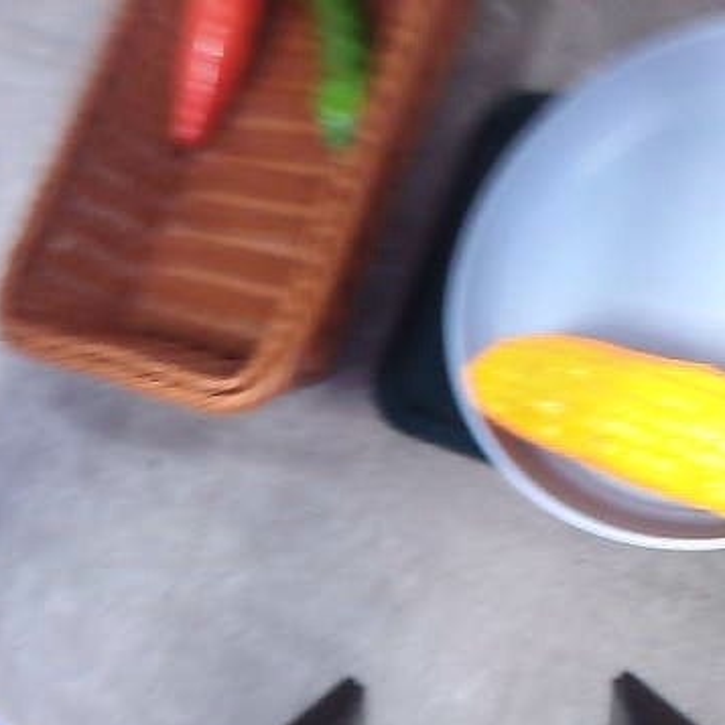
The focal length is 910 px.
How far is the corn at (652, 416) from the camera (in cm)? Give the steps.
Real size ≈ 4.2 cm
Endpoints: (631, 481), (672, 360)
Apparent size = √((672 − 631)² + (481 − 360)²) = 128 px
Distance = focal length × real size ÷ apparent size = 910 × 4.2 ÷ 128 = 29.9 cm
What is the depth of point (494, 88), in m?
0.422
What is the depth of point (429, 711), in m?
0.355
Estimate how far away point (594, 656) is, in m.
0.334
